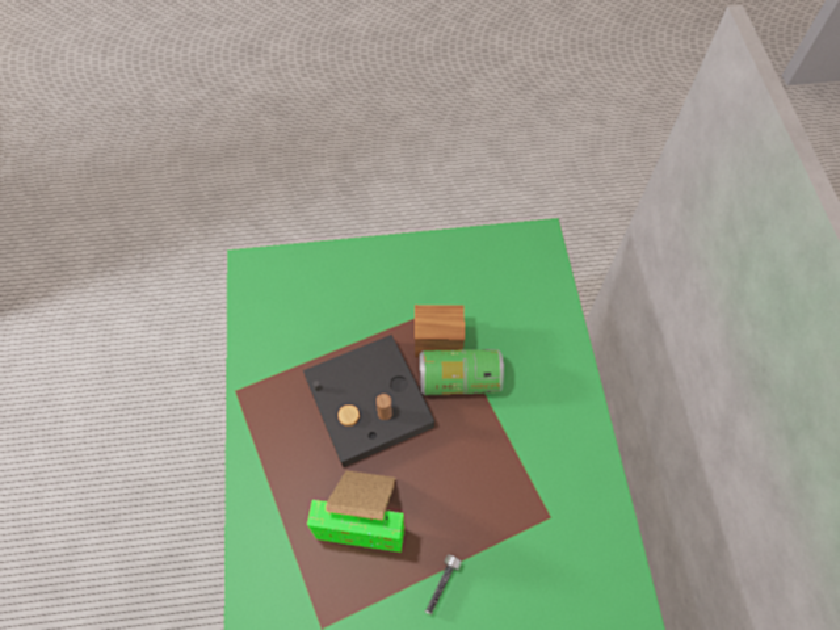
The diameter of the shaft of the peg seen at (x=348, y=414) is 2.9 cm.
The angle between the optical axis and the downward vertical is 28 degrees.
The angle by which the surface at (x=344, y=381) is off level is 0 degrees.
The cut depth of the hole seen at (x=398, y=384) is 0.8 cm.
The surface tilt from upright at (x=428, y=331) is 88 degrees.
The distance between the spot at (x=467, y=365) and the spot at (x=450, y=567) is 28.3 cm.
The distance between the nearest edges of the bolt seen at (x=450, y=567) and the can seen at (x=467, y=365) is 23.0 cm.
